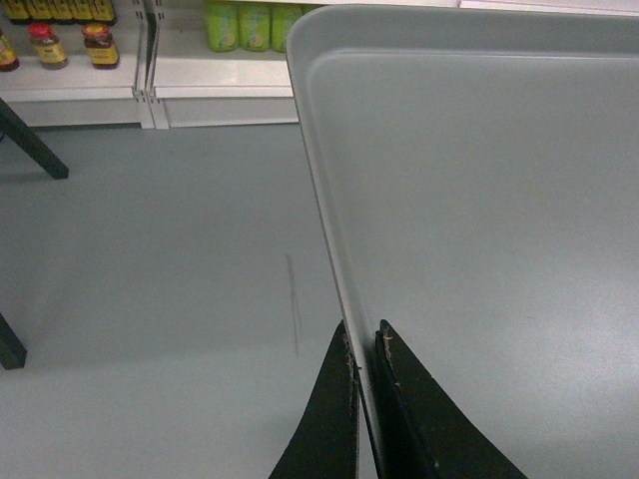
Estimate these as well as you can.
[request] Is the point at (476,70) at less than 23cm from the camera? (yes/no)
[reply] Yes.
[request] Say the depth of the point at (179,51).
[reply] Its depth is about 129cm.
[request] Based on this photo, what's the distance between the point at (114,90) and the point at (553,447)?
[reply] Straight line: 135cm.
[request] Estimate depth: the point at (411,64).
[reply] 17cm, roughly.
